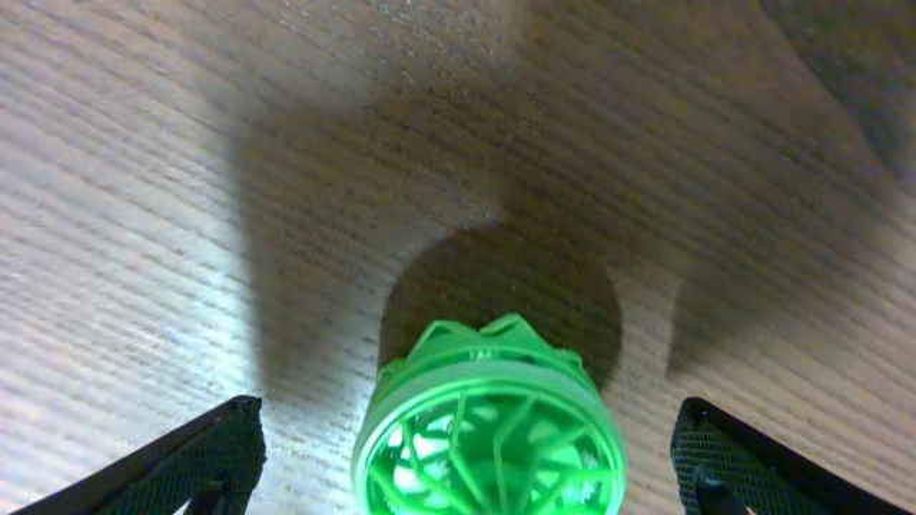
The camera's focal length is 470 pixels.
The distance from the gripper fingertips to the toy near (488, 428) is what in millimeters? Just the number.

17

